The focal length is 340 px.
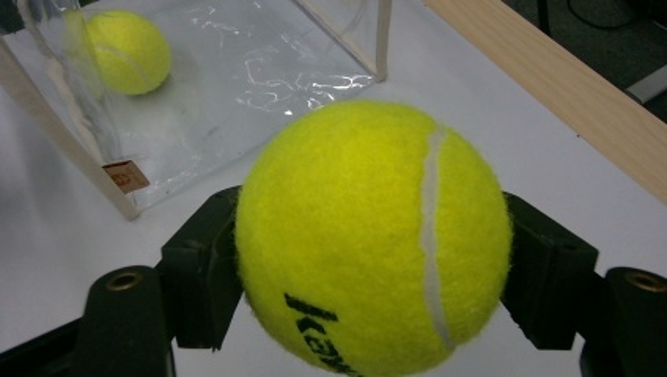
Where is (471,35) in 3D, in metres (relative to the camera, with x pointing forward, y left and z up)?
(0.367, -0.149, 0.165)

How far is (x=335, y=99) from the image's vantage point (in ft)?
1.008

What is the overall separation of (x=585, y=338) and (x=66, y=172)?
1.134ft

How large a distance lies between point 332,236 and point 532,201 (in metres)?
0.254

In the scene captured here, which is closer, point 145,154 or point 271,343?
point 271,343

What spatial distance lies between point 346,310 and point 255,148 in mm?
242

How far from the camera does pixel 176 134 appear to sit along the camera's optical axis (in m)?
0.294

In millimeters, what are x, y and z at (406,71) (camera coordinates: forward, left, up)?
(320, -69, 109)

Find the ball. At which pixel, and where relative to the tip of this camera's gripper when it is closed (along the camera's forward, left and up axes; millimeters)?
(373, 236), offset (-55, 2, -2)

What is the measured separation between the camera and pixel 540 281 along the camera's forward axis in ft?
0.235

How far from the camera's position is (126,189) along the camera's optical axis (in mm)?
238

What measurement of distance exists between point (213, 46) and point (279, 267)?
33.3cm

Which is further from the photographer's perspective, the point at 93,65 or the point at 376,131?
the point at 93,65

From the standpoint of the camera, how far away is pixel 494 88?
31.0 cm

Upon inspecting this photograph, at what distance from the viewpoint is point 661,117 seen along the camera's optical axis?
1.040 metres

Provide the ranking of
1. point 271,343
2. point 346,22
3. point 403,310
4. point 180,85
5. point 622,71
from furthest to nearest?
point 622,71 > point 346,22 > point 180,85 > point 271,343 > point 403,310

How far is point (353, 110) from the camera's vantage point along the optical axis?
70 mm

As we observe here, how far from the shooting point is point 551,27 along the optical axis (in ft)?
4.010
